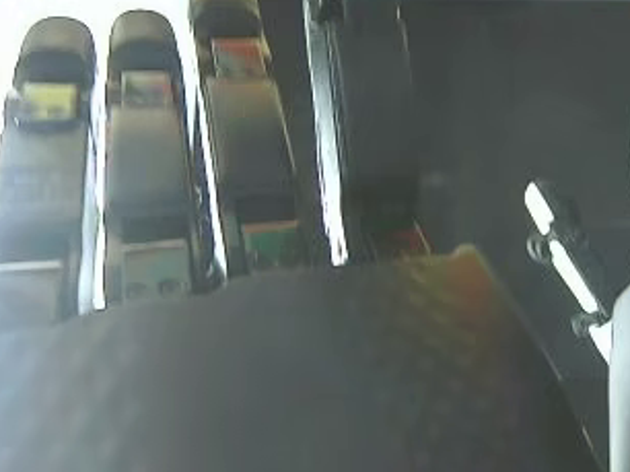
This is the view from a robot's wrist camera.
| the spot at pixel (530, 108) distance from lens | 0.726 m |
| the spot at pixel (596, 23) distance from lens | 0.679 m |
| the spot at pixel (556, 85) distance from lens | 0.710 m |
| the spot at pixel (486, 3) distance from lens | 0.707 m |
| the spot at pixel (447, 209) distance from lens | 0.784 m |
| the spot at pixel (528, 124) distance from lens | 0.731 m |
